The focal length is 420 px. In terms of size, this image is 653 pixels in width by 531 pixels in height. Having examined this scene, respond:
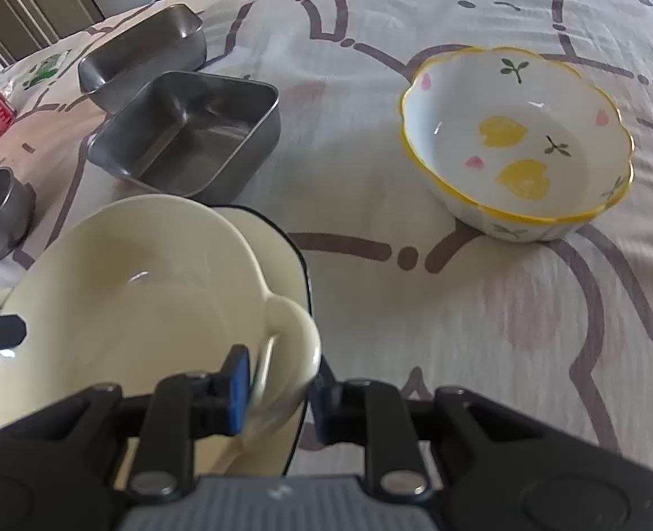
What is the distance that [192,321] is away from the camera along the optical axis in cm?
20.0

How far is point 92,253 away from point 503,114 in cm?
30.1

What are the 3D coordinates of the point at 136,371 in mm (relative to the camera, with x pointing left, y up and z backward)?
(96, -55, -197)

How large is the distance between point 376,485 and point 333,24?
0.433 metres

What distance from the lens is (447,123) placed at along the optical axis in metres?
0.296

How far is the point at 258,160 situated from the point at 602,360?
10.56 inches

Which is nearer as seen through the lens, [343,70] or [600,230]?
[600,230]

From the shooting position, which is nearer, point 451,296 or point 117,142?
point 451,296

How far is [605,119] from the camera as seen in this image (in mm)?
240

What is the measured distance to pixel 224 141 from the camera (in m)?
0.332

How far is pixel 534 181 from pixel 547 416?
0.152m

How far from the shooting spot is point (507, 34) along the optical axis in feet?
1.109

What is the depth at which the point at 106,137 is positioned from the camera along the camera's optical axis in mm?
323

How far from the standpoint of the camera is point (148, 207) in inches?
7.89

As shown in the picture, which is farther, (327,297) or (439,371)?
(327,297)

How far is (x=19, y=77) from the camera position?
21.33 inches

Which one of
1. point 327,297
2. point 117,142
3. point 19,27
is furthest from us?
point 19,27

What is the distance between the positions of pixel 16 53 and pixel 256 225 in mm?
3055

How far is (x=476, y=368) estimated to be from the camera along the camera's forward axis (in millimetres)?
216

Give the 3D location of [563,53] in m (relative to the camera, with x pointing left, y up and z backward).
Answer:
(-0.228, 0.195, -0.315)

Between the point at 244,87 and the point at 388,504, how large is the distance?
31.9cm

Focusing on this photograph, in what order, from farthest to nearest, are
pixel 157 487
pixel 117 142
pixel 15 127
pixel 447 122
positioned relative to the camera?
pixel 15 127 > pixel 117 142 > pixel 447 122 > pixel 157 487

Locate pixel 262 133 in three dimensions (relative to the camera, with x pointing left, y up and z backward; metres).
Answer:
(0.045, 0.096, -0.293)
